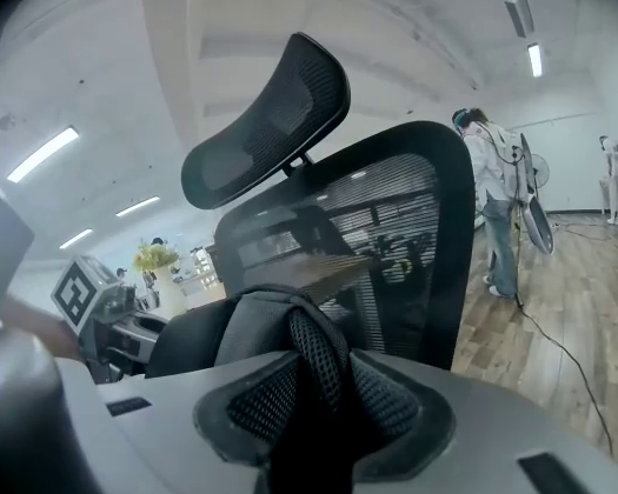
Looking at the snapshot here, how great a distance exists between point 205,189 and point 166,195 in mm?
5618

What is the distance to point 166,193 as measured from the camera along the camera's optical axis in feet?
13.94

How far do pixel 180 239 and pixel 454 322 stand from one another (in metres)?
6.03

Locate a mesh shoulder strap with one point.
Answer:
(318, 362)

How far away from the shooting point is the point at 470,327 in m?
0.88

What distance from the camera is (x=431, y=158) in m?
0.17

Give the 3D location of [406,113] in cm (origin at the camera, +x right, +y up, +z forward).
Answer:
(282.8, 412.6, 429.5)

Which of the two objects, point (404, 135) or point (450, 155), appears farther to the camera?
point (404, 135)

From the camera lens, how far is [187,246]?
4832mm

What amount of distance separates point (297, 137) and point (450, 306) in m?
0.26

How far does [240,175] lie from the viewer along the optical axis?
299 mm

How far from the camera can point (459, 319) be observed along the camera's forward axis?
13.9 centimetres

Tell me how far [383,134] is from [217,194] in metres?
0.31

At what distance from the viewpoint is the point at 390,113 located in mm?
4330

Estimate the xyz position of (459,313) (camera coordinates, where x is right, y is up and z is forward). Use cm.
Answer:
(15.6, -6.7, 14.0)

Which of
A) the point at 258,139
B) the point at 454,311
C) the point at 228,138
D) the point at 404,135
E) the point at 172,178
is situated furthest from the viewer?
the point at 172,178

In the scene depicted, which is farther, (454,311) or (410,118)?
(410,118)

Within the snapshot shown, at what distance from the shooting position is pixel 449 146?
0.15m
